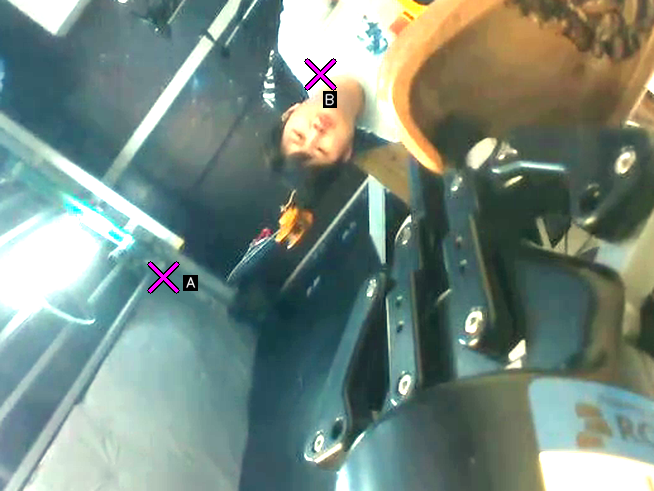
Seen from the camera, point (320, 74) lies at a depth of 1.98 metres.
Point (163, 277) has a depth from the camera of 4.71 metres.
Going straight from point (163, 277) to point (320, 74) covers 2.97 metres.
